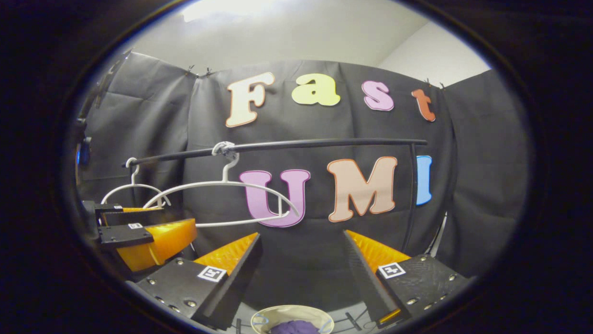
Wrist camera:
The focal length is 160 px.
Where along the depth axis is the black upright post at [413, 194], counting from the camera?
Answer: In this image, the depth of the black upright post at [413, 194] is roughly 0.313 meters.
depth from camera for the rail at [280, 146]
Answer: The rail at [280, 146] sits 0.304 meters from the camera.
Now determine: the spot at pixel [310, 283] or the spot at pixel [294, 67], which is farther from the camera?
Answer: In terms of distance to the camera, between the spot at pixel [310, 283] and the spot at pixel [294, 67] the larger belongs to the spot at pixel [294, 67].
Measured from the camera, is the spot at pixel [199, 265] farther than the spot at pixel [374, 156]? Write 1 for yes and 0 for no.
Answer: 0
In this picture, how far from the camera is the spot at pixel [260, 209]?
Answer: Judging by eye, the spot at pixel [260, 209] is 0.639 meters from the camera.
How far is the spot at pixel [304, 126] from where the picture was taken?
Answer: Seen from the camera, the spot at pixel [304, 126] lies at a depth of 0.660 meters.
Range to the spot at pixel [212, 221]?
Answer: The z-distance from the camera to the spot at pixel [212, 221] is 0.591 meters.
